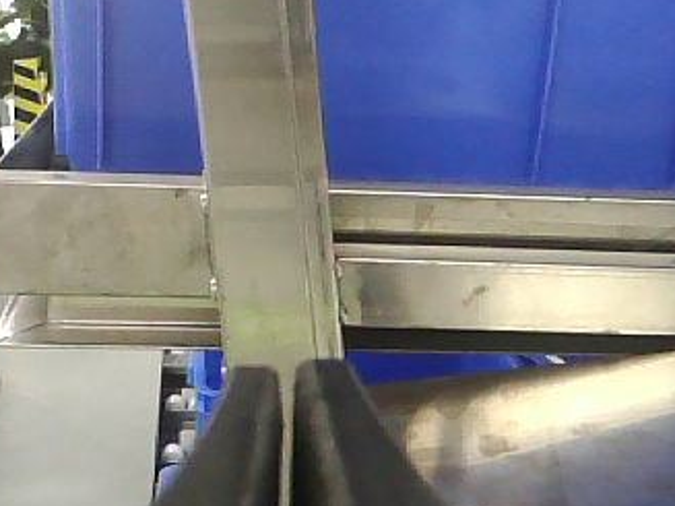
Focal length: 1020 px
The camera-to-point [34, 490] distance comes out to 78.7 inches.
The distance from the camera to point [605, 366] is 22.8 inches.
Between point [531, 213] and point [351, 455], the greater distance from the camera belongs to point [531, 213].
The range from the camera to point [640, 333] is 23.4 inches.
